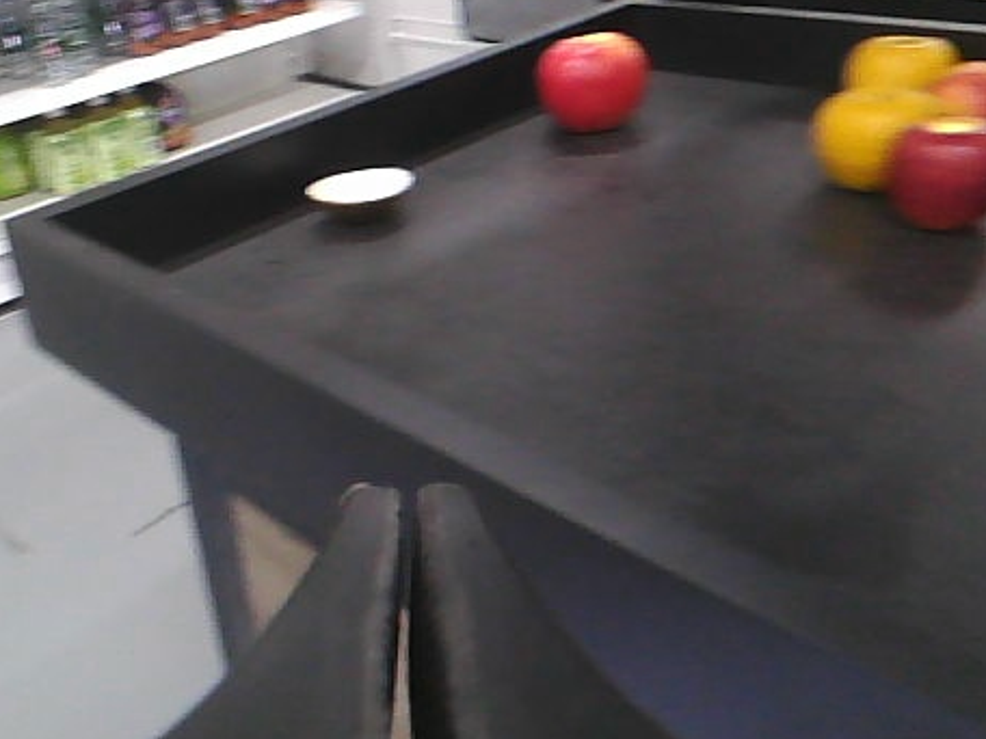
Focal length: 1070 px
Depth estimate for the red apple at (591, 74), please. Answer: Roughly 96.6 cm from the viewpoint.
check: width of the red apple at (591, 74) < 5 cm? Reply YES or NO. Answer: NO.
